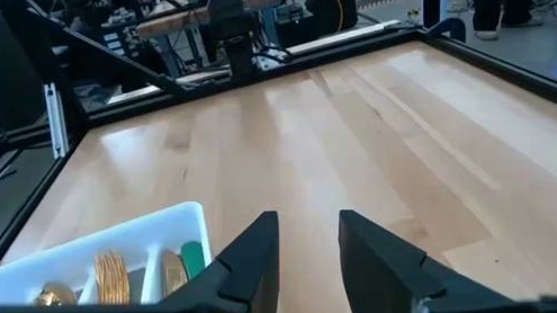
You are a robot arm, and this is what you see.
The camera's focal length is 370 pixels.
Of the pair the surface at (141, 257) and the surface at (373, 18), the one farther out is the surface at (373, 18).
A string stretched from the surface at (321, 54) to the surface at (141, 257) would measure 22.4 in.
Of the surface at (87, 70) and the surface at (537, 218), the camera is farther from the surface at (87, 70).
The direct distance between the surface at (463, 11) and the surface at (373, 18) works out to 35.5 in.
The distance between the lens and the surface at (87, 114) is 30.7 in.
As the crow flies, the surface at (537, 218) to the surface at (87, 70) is 32.2 in.
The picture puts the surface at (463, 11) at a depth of 149.4 in.
